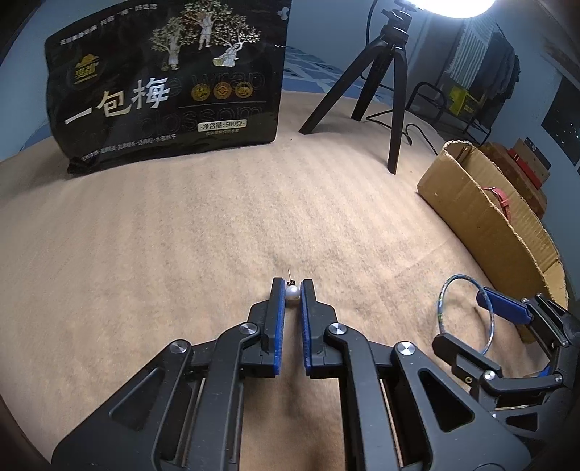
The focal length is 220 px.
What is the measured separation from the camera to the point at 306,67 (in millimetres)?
600

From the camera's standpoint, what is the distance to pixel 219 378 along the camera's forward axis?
53mm

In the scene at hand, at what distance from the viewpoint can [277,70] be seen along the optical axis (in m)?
0.171

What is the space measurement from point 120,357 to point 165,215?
101mm

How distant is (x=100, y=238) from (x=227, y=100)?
0.156 metres

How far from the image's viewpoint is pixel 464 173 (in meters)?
0.159

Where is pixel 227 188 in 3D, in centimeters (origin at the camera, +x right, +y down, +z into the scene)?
(-4.9, -3.2, 16.8)

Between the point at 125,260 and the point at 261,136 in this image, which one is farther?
the point at 261,136

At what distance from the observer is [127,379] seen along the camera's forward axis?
7.2cm

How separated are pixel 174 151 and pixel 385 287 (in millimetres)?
212

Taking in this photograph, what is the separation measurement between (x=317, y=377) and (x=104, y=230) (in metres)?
0.162

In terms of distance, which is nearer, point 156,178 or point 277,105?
point 156,178

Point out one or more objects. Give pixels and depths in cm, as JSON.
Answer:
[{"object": "pearl earring", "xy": [292, 292], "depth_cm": 12.2}]

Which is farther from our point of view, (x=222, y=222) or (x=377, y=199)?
(x=377, y=199)

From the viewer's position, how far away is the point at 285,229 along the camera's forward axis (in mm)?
155

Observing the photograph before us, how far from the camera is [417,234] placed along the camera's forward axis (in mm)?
180

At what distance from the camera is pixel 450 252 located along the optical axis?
0.574 ft

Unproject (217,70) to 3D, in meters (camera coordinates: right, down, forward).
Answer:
(-0.063, -0.138, 0.151)
